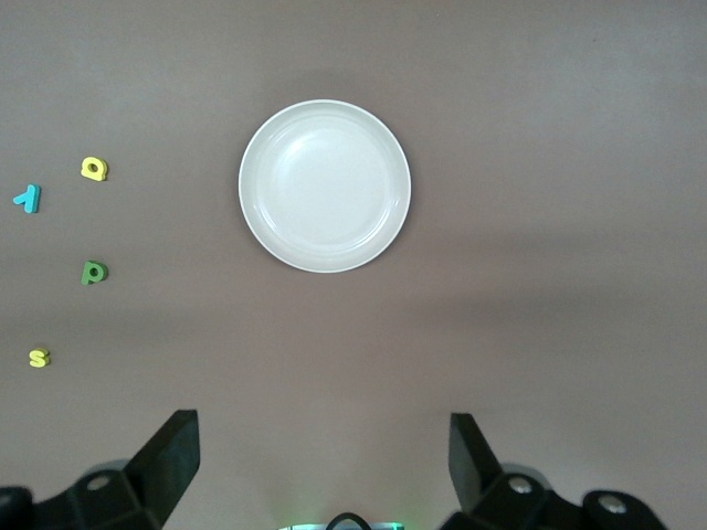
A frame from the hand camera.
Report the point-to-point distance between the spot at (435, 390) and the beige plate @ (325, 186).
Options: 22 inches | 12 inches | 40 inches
12 inches
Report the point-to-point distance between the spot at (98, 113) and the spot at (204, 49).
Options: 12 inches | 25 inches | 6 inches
6 inches
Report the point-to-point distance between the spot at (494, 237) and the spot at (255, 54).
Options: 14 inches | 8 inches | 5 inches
14 inches
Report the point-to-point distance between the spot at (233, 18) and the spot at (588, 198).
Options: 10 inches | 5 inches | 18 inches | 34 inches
18 inches
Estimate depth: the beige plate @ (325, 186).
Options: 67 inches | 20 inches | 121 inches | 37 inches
20 inches
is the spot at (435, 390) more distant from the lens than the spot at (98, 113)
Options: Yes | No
Yes
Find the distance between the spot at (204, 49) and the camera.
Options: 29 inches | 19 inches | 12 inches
19 inches
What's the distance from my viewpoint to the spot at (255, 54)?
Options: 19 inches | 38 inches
19 inches
